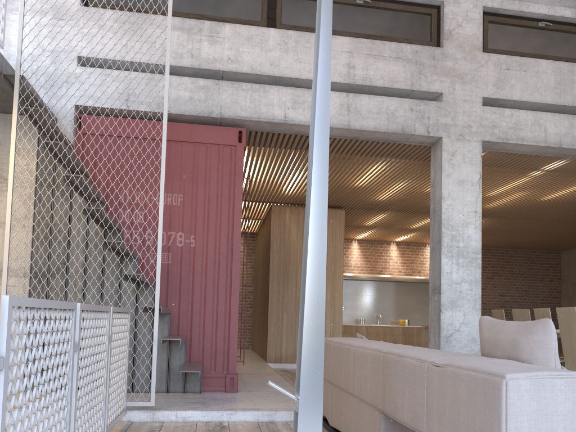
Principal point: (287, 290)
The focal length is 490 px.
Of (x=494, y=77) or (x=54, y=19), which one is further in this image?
(x=494, y=77)

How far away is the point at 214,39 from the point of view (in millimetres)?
5730

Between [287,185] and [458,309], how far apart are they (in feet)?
12.6

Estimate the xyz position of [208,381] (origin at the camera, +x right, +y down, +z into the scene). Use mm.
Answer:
(-905, 1039, 5610)

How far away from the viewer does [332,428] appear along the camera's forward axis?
163 inches

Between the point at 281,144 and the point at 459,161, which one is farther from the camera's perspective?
the point at 281,144

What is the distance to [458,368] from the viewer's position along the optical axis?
2037 mm

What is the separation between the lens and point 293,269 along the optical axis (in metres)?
9.69

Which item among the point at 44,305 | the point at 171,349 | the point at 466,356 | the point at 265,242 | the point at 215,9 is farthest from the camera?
the point at 265,242

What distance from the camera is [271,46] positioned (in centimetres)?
583

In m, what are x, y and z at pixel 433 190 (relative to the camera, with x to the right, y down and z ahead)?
(1.86, -1.27, 6.27)

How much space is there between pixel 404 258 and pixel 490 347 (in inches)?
479

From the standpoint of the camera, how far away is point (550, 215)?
1023cm

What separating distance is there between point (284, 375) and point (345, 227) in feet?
16.9

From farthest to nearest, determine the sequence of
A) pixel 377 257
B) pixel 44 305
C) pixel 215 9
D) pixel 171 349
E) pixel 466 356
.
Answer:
pixel 377 257
pixel 215 9
pixel 171 349
pixel 466 356
pixel 44 305

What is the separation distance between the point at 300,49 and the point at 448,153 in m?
2.18

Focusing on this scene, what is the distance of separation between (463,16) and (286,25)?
2.27 m

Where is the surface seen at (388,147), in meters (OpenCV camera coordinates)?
(1.33, -1.89, 6.50)

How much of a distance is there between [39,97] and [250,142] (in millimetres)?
2531

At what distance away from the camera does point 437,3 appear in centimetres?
625

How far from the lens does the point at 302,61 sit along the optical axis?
19.3ft

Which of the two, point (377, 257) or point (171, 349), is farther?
point (377, 257)

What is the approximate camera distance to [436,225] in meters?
6.16
